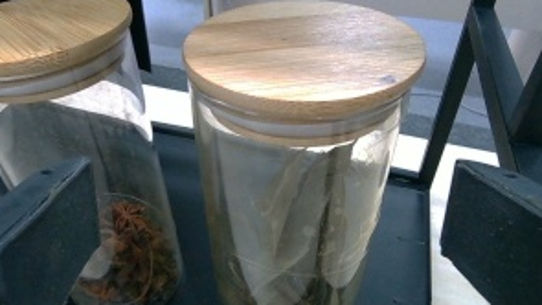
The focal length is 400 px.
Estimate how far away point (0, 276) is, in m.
0.060
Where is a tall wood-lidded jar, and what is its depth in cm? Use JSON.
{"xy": [35, 59], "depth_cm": 11.8}
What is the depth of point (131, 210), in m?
0.176
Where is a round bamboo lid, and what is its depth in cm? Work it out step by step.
Position in the image: (298, 61)
Edges: (184, 61), (423, 61)
Size in pixels = 423 - 184 = 239 px
Physical size ~ 6.1 cm
Depth = focal length * physical size / size in pixels = 400 * 6.1 / 239 = 10.2 cm
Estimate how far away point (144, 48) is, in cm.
138.7
